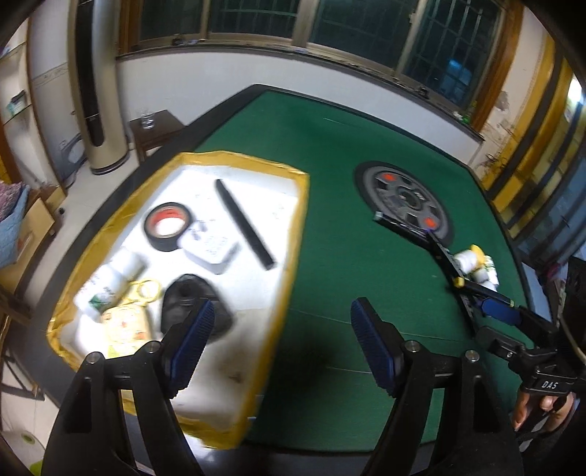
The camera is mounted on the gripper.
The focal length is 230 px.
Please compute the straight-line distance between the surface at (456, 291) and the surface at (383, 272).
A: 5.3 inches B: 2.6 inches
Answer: A
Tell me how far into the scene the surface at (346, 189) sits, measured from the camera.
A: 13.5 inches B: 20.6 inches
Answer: A
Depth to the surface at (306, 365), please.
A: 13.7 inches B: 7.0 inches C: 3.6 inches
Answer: B
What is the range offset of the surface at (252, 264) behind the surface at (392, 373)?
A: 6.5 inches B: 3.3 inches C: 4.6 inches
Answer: A
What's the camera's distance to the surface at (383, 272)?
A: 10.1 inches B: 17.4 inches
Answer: A
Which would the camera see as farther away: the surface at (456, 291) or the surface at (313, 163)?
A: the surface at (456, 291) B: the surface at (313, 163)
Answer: B
